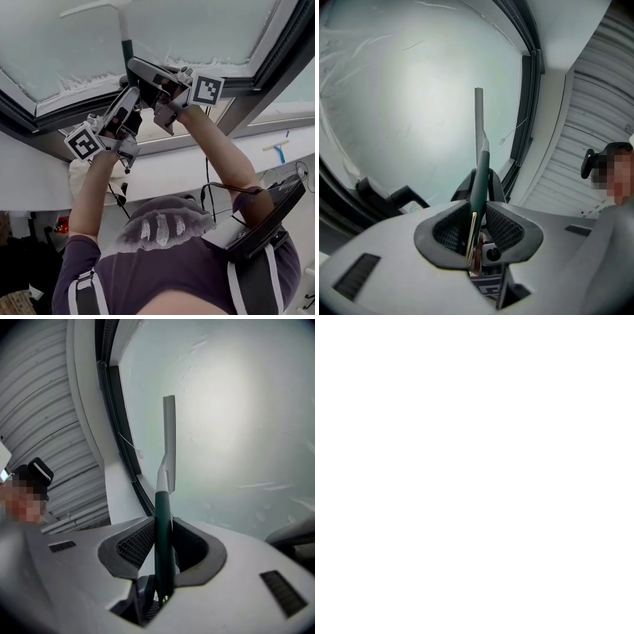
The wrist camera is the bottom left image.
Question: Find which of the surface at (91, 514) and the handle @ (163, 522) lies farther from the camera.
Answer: Farther: the surface at (91, 514)

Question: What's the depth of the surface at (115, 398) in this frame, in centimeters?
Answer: Roughly 41.0 cm from the viewpoint.

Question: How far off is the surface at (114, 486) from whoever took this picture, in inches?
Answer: The camera is 33.0 in from the surface at (114, 486).

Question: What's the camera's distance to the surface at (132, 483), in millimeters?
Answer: Depth: 792 mm.

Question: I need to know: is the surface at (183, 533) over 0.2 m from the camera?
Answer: no

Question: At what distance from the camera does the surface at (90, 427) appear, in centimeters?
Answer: Roughly 96.7 cm from the viewpoint.

